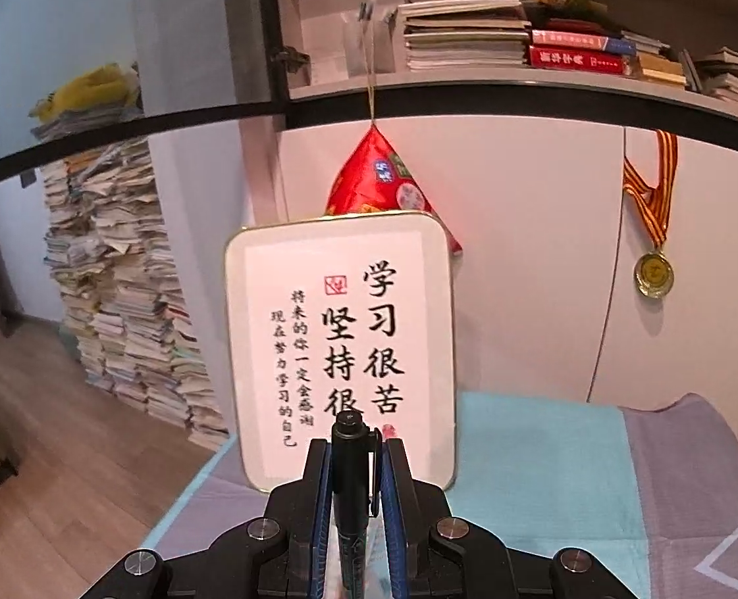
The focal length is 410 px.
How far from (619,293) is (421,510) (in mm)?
556

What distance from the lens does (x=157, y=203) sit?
80.8cm

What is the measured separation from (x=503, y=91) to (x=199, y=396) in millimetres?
1025

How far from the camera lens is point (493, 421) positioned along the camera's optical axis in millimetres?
405

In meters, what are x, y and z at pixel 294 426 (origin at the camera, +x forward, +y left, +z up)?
(0.333, 0.064, -0.109)

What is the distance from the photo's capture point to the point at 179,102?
0.574 metres

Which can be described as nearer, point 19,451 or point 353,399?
point 353,399

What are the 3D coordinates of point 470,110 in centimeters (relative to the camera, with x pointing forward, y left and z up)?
(50.8, -14.0, 26.5)

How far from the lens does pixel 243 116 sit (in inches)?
20.76

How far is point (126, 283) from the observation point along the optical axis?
1.014 metres

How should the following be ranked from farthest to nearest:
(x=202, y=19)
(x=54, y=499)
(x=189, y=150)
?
(x=54, y=499)
(x=189, y=150)
(x=202, y=19)

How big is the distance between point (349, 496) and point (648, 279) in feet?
1.788

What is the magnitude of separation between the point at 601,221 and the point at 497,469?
0.362 m

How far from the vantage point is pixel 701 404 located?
381mm

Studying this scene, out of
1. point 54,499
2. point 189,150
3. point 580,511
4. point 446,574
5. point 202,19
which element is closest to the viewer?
point 446,574

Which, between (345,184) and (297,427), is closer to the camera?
(297,427)

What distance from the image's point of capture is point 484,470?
1.127ft

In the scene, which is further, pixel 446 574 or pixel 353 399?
pixel 353 399

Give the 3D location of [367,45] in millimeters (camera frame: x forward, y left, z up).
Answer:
(537, 0, 393)

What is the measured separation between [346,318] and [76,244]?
117.4 centimetres

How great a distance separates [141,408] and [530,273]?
1.338 meters

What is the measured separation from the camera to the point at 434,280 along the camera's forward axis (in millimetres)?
325

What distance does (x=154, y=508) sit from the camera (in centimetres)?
87.9
